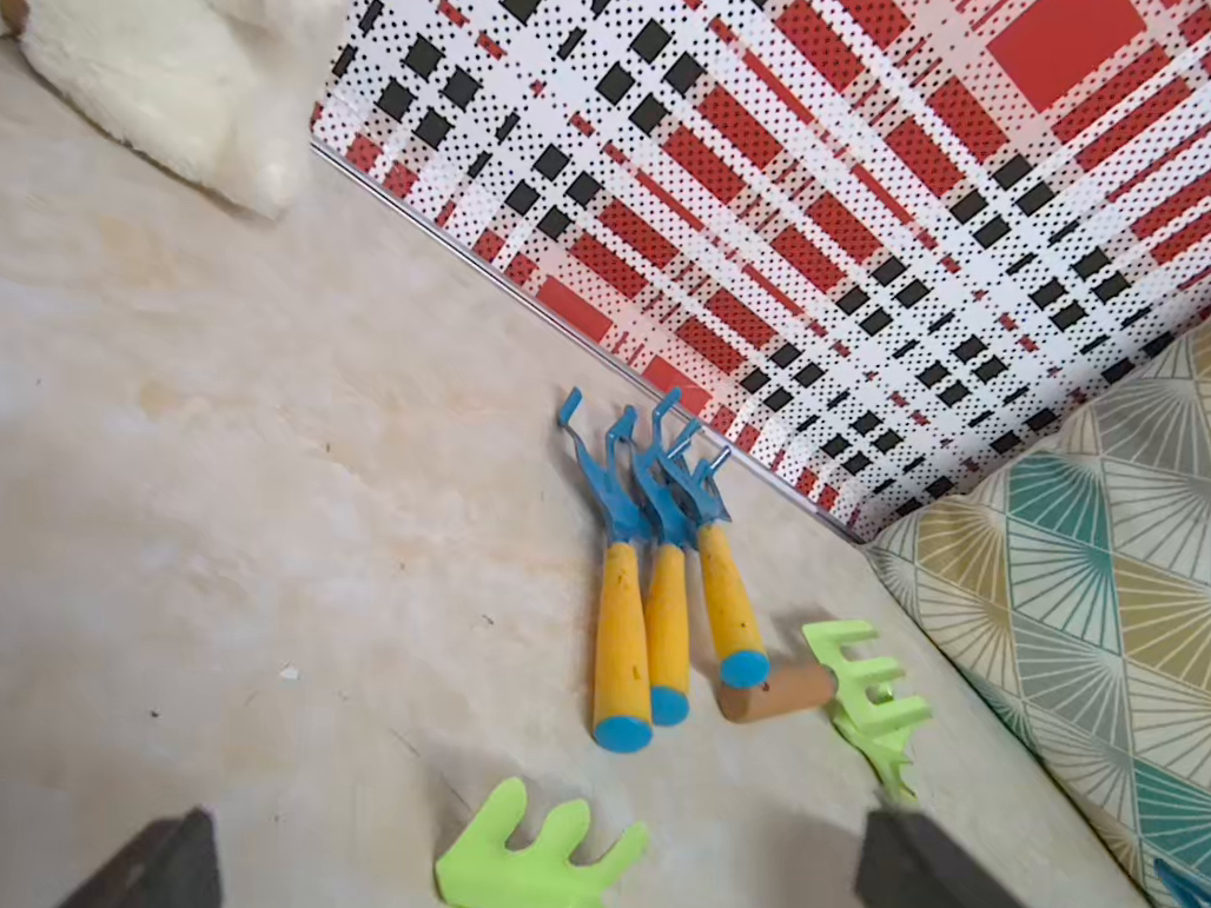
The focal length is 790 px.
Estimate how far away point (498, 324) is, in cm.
51.3
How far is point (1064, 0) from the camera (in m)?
0.49
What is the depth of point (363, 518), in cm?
33.5
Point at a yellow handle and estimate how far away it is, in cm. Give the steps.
Position in the image: (620, 654)
Edge pixels: (611, 545), (624, 752)
Size in the image = sqrt((624 - 611)^2 + (752 - 545)^2) = 207 px
Real size: about 10.1 cm
Distance = focal length * real size / size in the image = 790 * 10.1 / 207 = 38.5 cm
